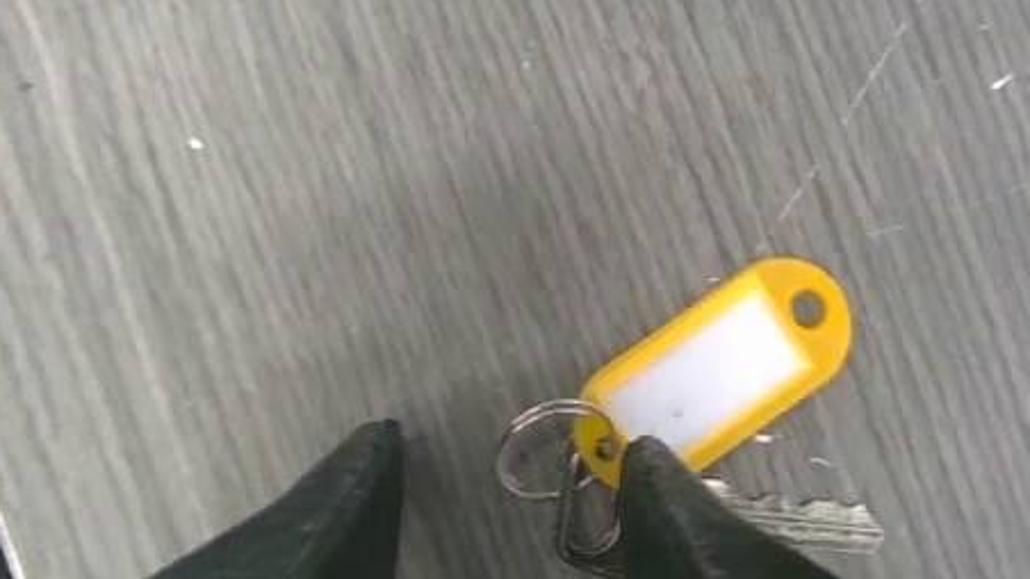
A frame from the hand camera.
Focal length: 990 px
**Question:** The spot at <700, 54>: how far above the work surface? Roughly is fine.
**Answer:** Its height is 0 cm.

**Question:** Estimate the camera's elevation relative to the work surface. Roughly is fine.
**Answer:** It's 16 cm up.

